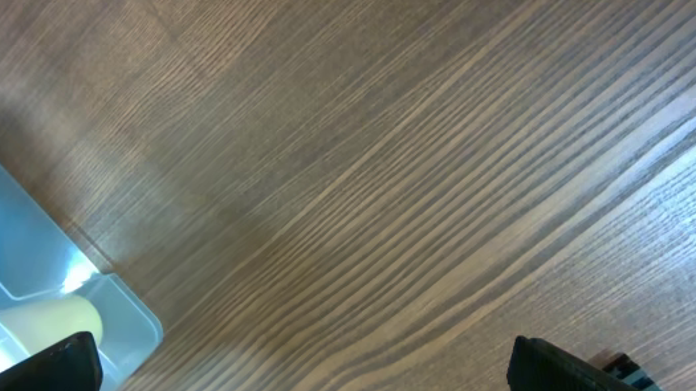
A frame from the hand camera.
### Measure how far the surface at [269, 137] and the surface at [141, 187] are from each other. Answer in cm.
approximately 11.8 cm

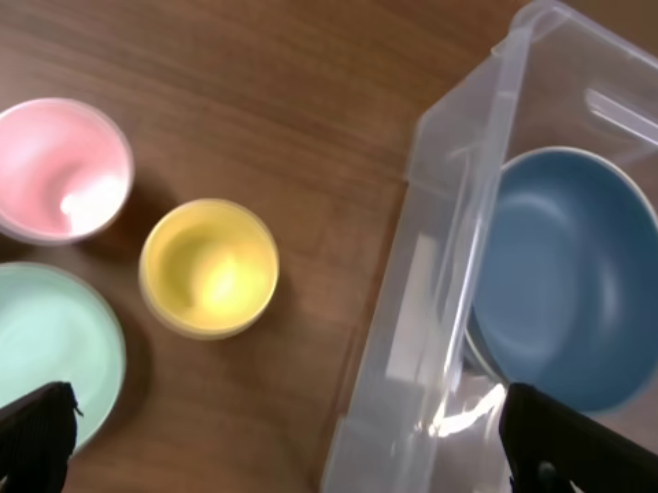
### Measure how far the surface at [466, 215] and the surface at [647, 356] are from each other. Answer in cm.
approximately 23.5 cm

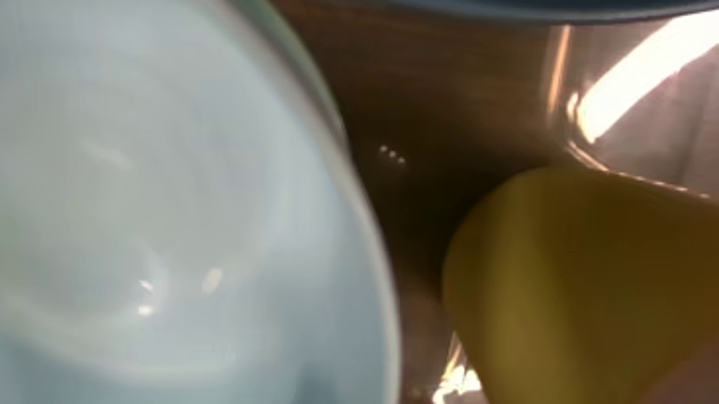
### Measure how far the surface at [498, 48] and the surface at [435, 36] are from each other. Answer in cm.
approximately 1.7 cm

